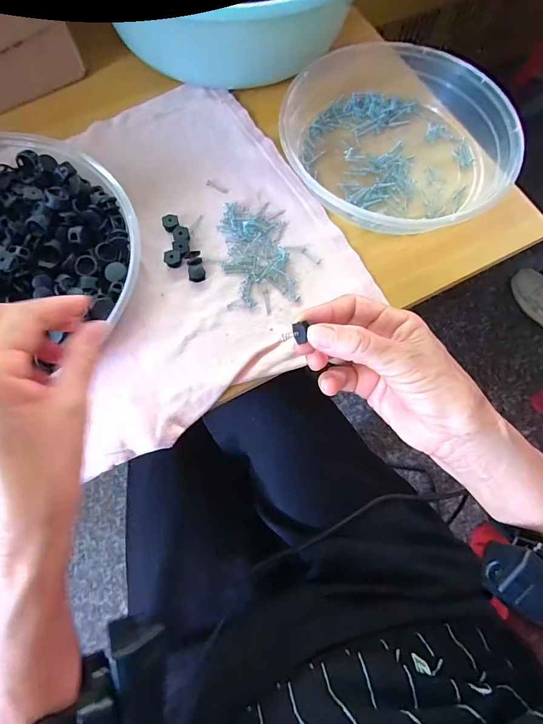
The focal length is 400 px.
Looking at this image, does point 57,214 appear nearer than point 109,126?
Yes

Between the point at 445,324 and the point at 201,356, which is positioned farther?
the point at 445,324

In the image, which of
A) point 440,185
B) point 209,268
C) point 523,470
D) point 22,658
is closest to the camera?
point 22,658

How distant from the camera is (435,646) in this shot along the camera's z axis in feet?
0.917

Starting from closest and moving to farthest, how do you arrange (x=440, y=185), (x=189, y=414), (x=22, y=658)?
(x=22, y=658) → (x=189, y=414) → (x=440, y=185)

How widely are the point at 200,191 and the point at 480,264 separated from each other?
259 mm

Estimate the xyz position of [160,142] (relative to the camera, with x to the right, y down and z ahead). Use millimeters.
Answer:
(-103, -205, 370)

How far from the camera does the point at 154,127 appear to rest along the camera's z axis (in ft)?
1.234

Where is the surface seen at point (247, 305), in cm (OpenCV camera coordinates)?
(-1.9, -4.6, 32.0)

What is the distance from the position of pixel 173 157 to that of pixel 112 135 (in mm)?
62

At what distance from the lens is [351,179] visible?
364 millimetres

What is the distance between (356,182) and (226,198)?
0.391 feet

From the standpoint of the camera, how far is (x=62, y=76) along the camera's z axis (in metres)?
0.385

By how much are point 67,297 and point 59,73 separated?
298 millimetres

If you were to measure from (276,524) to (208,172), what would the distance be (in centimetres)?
34.1

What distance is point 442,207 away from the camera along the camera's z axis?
356mm

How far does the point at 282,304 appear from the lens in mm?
323

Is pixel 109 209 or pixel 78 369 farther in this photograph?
pixel 109 209

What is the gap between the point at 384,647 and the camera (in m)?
0.282

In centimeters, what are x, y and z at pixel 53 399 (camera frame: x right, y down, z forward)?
(-10.9, 1.9, 19.8)

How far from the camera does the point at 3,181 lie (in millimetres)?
316

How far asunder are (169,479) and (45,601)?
21.4 cm

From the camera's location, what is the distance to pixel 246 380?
29.9cm
